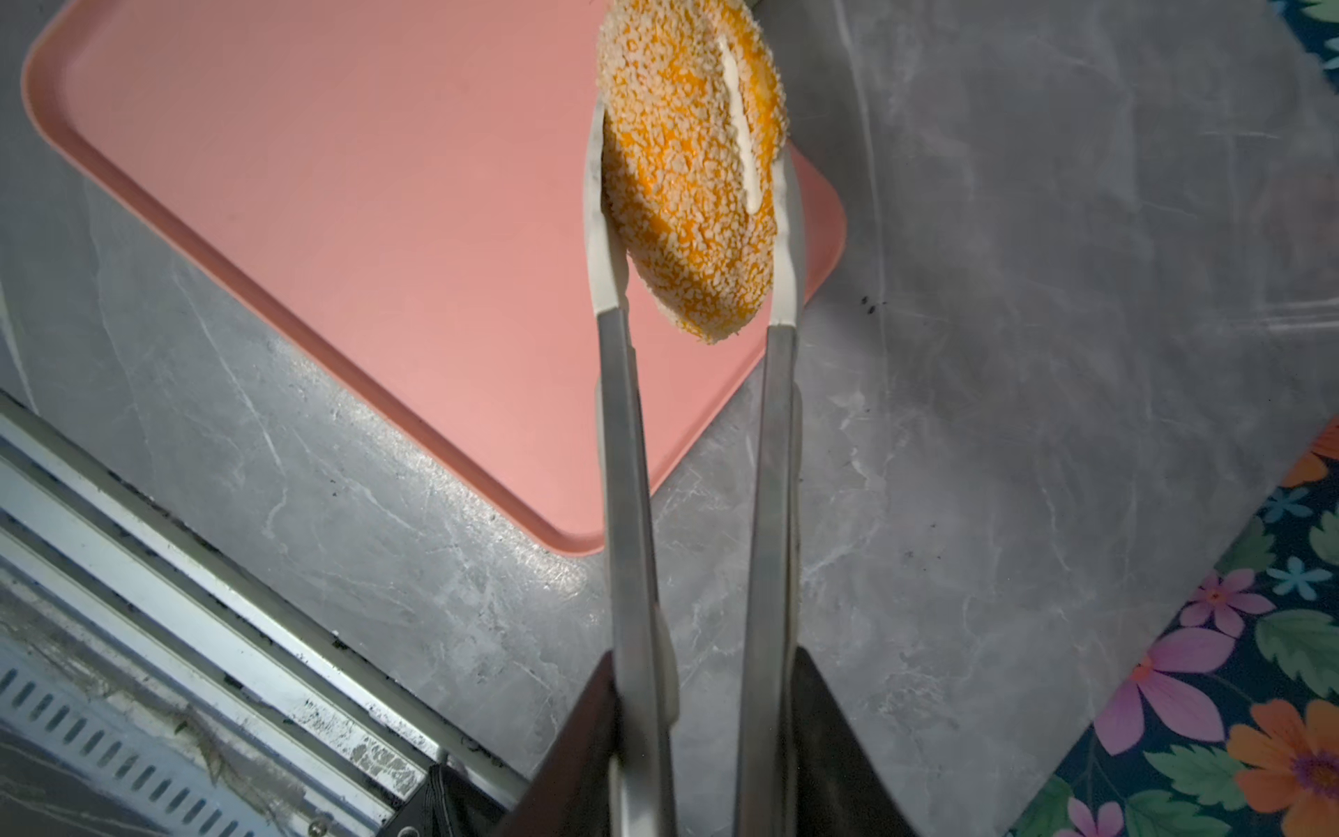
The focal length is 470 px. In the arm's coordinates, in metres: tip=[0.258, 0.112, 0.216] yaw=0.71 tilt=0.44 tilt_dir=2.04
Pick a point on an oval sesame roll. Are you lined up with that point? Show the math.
Oval sesame roll: pixel (688, 165)
Spot straight below the gripper: (660, 476)
Offset right in the picture: about 0.001 m
Offset up in the picture: about 0.106 m
Picture right, in the arm's axes = (cos(yaw), sin(yaw)) = (cos(0.71), sin(0.71)) = (0.758, 0.652)
Picture up, in the arm's axes = (-sin(yaw), cos(yaw)) = (-0.652, 0.758)
Move = offset right * picture right + offset up * picture up = 0.001 * (0.758, 0.652) + 0.106 * (-0.652, 0.758) = (-0.068, 0.081) m
Goal = tip + move = (0.258, 0.112) + (-0.068, 0.081) = (0.190, 0.193) m
Length of the move = sqrt((-0.068)^2 + 0.081^2) = 0.106 m
Lined up (within 0.02 m)? 0.106 >= 0.02, so no
